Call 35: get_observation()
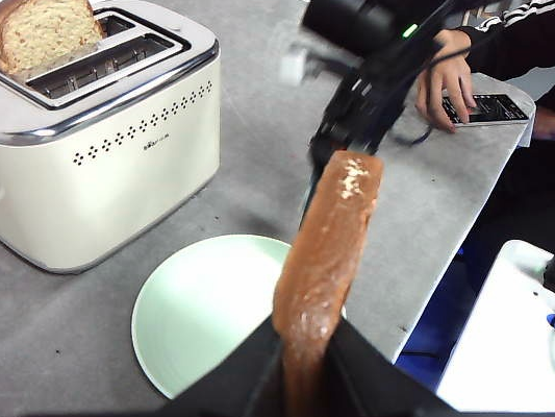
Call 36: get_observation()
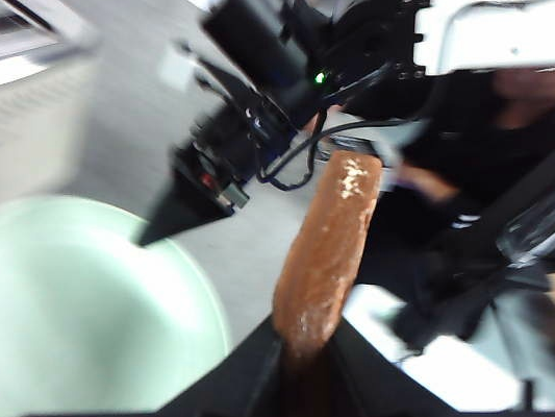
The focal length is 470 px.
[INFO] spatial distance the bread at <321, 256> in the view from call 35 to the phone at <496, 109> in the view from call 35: 0.815 m
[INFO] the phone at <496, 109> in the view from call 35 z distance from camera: 0.809 m
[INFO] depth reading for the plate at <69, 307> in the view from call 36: 0.327 m
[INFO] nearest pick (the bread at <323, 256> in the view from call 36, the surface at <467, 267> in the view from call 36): The bread at <323, 256> in the view from call 36
